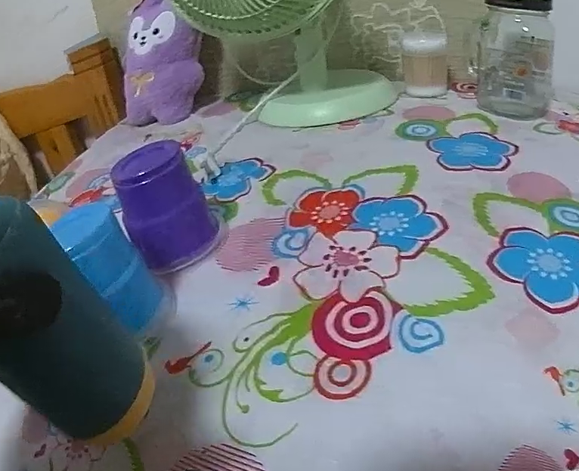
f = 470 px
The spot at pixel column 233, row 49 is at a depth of 67.0 cm.
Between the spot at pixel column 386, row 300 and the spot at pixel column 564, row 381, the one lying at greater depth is the spot at pixel column 386, row 300.
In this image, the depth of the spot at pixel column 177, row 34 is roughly 59.4 cm.
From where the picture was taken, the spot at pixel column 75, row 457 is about 21.6 cm away.
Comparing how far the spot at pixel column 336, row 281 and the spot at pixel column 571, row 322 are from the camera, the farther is the spot at pixel column 336, row 281.
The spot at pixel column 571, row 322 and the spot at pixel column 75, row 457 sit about 28.4 cm from each other.
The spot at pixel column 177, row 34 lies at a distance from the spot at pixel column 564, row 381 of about 61.1 cm.
